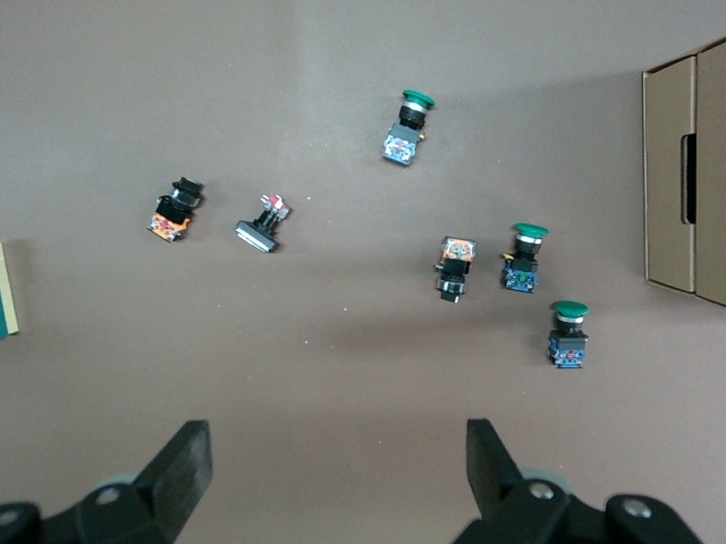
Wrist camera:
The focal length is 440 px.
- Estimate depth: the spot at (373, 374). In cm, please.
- 57.5 centimetres.
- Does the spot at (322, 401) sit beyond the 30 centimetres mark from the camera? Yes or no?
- Yes.
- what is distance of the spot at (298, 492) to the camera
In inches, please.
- 24.2 inches.
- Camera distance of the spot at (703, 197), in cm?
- 41.9 centimetres.
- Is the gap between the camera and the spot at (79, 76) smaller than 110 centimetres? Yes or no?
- Yes.
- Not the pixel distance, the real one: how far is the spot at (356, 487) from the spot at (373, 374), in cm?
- 17.1 centimetres.
